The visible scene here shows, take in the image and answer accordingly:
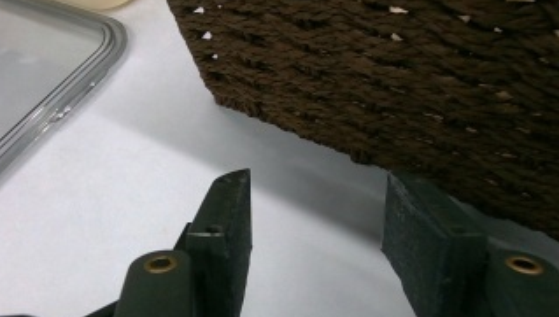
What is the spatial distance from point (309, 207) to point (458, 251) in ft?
0.30

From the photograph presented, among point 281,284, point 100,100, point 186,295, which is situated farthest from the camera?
point 100,100

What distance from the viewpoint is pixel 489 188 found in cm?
13.3

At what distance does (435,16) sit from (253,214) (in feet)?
0.33

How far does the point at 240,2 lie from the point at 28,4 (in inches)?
8.40

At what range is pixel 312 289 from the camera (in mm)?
138

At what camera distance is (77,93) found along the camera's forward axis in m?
0.21

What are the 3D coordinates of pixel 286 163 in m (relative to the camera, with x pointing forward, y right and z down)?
(0.171, 0.003, 0.002)

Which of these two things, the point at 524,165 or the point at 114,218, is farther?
the point at 114,218

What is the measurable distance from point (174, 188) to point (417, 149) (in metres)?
0.10

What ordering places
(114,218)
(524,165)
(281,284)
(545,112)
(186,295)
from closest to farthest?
(186,295)
(545,112)
(524,165)
(281,284)
(114,218)

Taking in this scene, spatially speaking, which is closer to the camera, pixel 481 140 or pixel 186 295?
pixel 186 295

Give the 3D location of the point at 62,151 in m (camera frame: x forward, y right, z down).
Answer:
(0.191, -0.108, -0.003)

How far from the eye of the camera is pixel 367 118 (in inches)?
5.63

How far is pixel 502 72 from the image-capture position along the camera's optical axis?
9.7 centimetres

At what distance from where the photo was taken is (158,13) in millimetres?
248

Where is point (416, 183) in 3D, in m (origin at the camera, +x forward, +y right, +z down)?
(0.092, 0.033, 0.006)

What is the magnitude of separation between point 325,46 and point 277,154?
2.35 inches

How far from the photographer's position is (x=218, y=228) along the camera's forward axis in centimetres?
7.5

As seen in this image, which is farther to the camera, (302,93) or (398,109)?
(302,93)

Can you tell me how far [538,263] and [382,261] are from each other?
0.08 meters

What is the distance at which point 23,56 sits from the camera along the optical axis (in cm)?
23.8

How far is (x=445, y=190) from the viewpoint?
14.6cm
